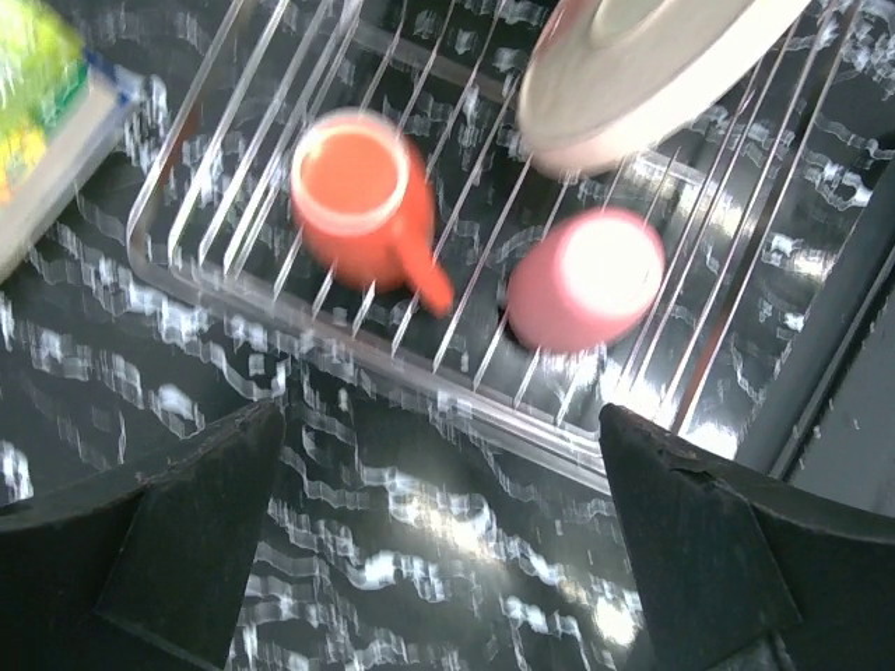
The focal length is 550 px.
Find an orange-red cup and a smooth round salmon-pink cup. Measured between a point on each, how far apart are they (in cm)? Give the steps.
Orange-red cup: pixel (361, 192), depth ≈ 26.6 cm
Smooth round salmon-pink cup: pixel (585, 285), depth ≈ 26.1 cm
Difference in the image plane ≈ 11.7 cm
Depth difference = 26.6 − 26.1 = 0.5 cm
Distance = √(difference in the image plane² + depth difference²) = √(11.7² + 0.5²) = 11.7 cm
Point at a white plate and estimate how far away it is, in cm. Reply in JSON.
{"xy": [623, 70], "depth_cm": 26.3}
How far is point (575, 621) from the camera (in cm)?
37.8
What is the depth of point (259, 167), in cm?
40.1
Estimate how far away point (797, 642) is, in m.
0.069
